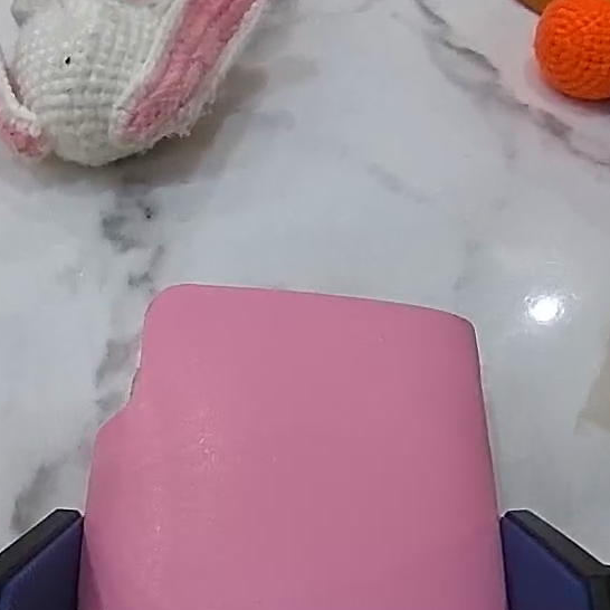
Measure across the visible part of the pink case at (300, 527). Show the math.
Actual span ≈ 7.3 cm
Opposite edges: (84, 535), (498, 521)
Apparent span = √((498 - 84)² + (535 - 521)²) = 414 px
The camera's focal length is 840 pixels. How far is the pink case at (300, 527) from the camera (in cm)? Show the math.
Depth = focal length × actual span / apparent span = 840 × 7.3 / 414 = 14.8 cm
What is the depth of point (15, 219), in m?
0.256
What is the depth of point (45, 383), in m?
0.217
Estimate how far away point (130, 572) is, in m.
0.130
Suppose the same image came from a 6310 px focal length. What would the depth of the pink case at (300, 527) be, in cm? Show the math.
Depth = focal length × actual span / apparent span = 6310 × 7.3 / 414 = 111.3 cm
